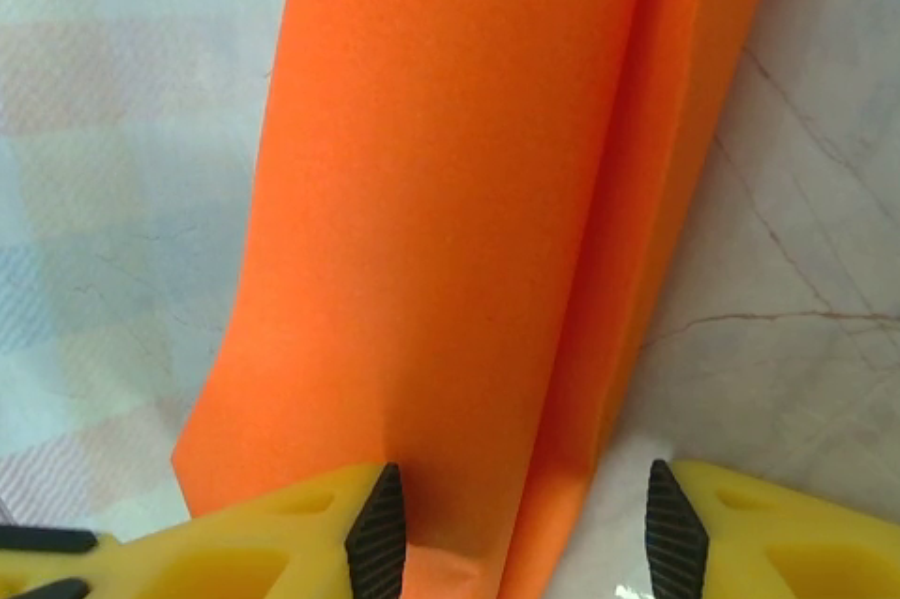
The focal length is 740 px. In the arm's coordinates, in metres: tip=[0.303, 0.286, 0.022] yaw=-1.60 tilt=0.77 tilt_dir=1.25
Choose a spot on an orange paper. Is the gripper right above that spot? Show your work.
Orange paper: pixel (470, 15)
Where the gripper would land: (525, 498)
Gap right in the picture ≈ 0.002 m
Gap up in the picture ≈ 0.059 m
Picture right, in the arm's axes = (cos(yaw), sin(yaw)) = (cos(-1.60), sin(-1.60)) = (-0.029, -1.000)
Picture up, in the arm's axes = (-sin(yaw), cos(yaw)) = (1.000, -0.029)
Move = gap right * picture right + gap up * picture up = 0.002 * (-0.029, -1.000) + 0.059 * (1.000, -0.029) = (0.059, -0.004) m
Target = tip + move = (0.303, 0.286) + (0.059, -0.004) = (0.362, 0.282) m
Length of the move = sqrt(0.059^2 + (-0.004)^2) = 0.059 m
Lined up (within 0.02 m)? 0.059 >= 0.02, so no
